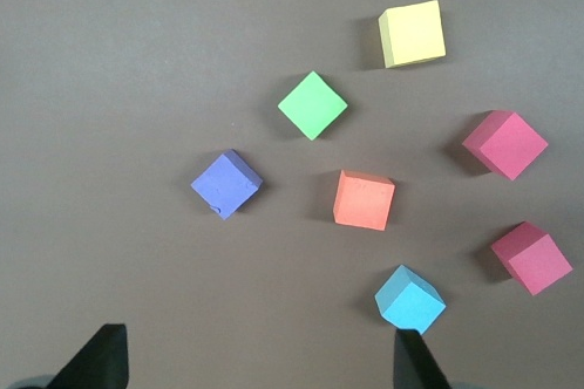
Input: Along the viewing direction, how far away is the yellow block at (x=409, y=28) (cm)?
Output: ~52.1 cm.
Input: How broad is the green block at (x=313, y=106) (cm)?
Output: ~6.0 cm.
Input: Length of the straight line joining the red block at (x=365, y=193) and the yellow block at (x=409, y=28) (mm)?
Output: ~201 mm.
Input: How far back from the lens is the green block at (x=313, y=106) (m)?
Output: ~0.542 m.
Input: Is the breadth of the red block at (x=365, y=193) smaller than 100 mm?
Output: Yep.
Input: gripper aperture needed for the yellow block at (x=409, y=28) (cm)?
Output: ~6.8 cm.
